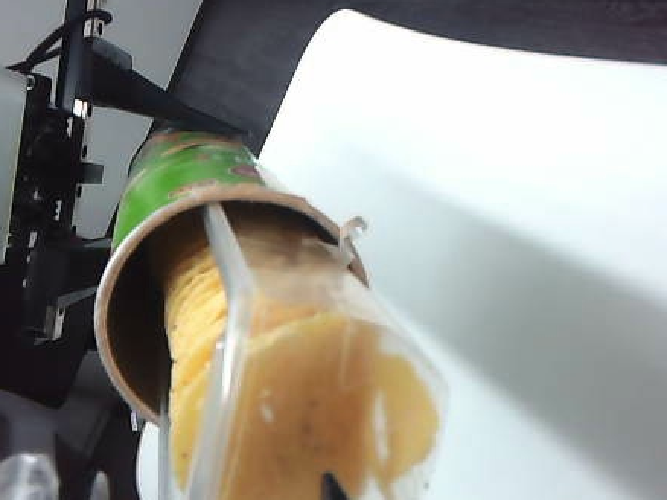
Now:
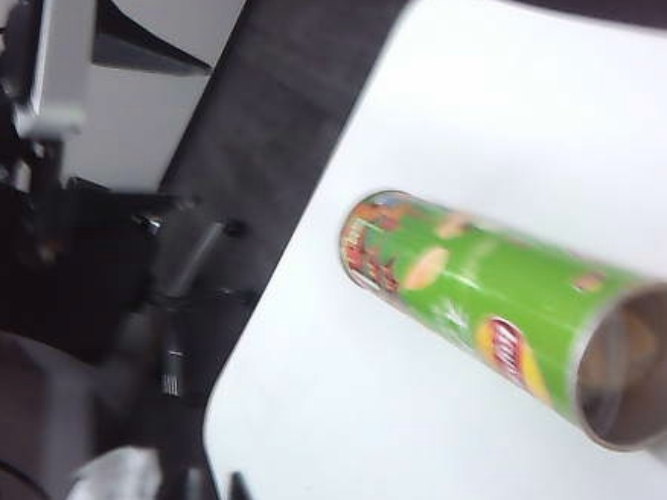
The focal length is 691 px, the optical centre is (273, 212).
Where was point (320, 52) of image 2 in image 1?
[264, 77]
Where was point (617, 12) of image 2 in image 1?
[538, 25]
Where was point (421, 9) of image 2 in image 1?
[324, 35]
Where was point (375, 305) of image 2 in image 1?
hidden
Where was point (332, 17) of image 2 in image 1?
[274, 42]
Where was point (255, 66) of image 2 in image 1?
[202, 94]
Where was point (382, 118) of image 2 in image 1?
[293, 143]
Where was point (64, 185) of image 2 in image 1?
moved
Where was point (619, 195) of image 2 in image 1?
[495, 209]
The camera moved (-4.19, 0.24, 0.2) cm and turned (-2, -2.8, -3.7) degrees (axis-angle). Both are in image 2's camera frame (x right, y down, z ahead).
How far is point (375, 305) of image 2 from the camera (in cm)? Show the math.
Same point in image 1: hidden, so can't triangulate
Depth ≈ 50.3 cm
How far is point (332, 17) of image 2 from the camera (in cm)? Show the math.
Same point in image 1: (274, 42)
Lens distortion: small
Without the rotation = (274, 42) rotated by (2, 2.8, 3.7) degrees = (320, 17)
Parallax in x = 320 − 332 = -12 px
Pixels from centre = 320 − 273 = 47 px
Depth = (focal length × move right − pixels from centre × move ahead) / parallax = (691 × (-4.19) − 47 × 0.2) / (-12) = (-2895.29 − 9.4) / (-12) = -2904.69 / (-12) = 242.1 cm
